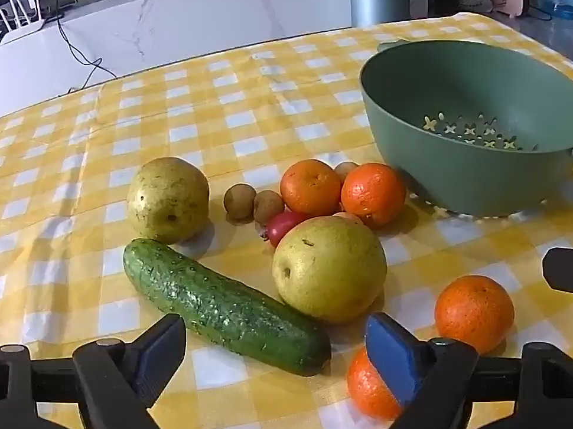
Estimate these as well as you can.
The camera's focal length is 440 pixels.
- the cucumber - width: 3.6 cm
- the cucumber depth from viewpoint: 23.5 cm
